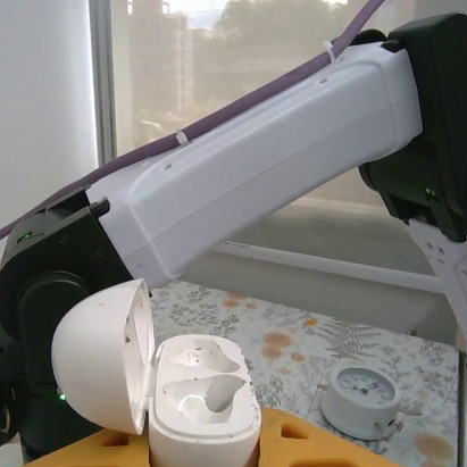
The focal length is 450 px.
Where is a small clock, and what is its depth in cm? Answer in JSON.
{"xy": [360, 398], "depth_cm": 50.6}
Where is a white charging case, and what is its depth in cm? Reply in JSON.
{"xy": [201, 426], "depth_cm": 7.4}
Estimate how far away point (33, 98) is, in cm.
82.0
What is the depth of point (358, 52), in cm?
24.2
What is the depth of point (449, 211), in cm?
27.0
